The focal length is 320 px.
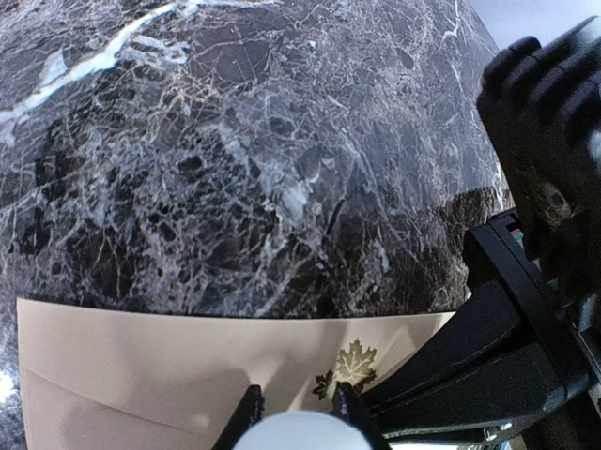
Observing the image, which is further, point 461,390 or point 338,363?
point 338,363

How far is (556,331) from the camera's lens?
0.224 feet

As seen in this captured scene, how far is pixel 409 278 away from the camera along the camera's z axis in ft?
0.483

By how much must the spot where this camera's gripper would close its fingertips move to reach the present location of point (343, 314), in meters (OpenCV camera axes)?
(0.017, -0.019, 0.030)

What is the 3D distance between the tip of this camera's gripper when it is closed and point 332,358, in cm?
2.5

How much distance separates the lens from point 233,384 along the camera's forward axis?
0.092m

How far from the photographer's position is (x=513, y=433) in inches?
3.19

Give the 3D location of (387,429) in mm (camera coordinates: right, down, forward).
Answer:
(29, 62, 82)

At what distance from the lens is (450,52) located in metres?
0.224

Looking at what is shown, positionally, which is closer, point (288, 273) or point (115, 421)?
point (115, 421)

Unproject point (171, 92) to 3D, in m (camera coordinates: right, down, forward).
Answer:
(-0.040, -0.044, 0.096)

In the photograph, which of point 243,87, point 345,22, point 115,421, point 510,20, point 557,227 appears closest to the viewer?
point 557,227

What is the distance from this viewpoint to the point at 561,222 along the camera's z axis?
0.146 feet

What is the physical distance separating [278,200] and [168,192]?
0.038 meters

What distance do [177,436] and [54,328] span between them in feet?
0.158

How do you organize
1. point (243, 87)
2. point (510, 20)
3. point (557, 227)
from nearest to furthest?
point (557, 227) < point (243, 87) < point (510, 20)

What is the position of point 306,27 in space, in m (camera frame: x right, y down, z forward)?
(0.007, -0.095, 0.134)

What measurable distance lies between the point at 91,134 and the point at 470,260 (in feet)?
0.461

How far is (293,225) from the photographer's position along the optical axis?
115 millimetres

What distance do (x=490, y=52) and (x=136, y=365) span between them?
44.8cm

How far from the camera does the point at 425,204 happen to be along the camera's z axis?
6.40 inches

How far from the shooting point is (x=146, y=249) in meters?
0.086

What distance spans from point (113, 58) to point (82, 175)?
0.041 meters

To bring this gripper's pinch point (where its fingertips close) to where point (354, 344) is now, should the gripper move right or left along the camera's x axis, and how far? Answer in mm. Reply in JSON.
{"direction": "right", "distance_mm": 22}

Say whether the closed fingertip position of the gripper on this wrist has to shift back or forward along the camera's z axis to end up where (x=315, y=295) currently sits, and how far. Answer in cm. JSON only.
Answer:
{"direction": "forward", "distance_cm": 2.3}

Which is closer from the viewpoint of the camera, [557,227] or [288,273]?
[557,227]

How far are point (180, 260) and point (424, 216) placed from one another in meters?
0.125
